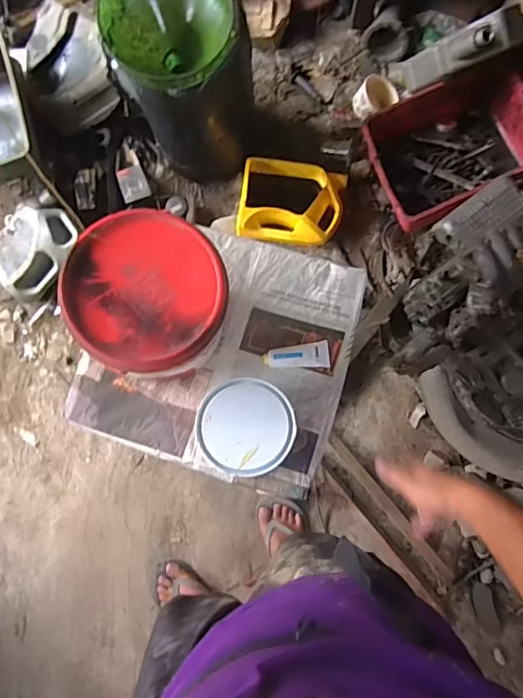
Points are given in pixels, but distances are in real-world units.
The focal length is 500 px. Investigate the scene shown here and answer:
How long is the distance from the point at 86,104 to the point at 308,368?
1.18 meters

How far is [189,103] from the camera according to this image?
1.22 meters

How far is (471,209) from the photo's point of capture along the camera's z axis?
947 millimetres

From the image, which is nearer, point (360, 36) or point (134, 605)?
point (134, 605)

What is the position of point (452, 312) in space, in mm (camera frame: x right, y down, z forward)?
(418, -79, 1100)

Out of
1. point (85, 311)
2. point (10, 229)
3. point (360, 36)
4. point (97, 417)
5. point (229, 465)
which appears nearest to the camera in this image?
point (85, 311)

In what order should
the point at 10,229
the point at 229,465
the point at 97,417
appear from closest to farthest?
the point at 229,465 → the point at 97,417 → the point at 10,229

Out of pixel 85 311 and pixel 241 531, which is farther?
pixel 241 531

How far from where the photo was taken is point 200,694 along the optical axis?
37.2 centimetres

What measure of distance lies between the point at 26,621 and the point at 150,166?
135.5cm

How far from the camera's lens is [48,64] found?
1.52m

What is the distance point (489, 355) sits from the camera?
1.14 metres

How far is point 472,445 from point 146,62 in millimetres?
1185

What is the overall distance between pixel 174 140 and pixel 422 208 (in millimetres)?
710

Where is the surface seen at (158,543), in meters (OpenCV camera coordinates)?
(-0.291, 0.545, 1.410)

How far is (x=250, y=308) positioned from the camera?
29.40 inches

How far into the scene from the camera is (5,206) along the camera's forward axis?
1.55 metres

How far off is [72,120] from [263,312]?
108.8 centimetres

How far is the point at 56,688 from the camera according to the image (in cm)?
135.9

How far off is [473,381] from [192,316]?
0.84 meters

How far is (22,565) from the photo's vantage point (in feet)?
4.65

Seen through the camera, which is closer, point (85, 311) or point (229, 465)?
point (85, 311)

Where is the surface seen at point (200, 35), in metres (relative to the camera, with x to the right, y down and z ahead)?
(-0.122, -0.627, 1.006)
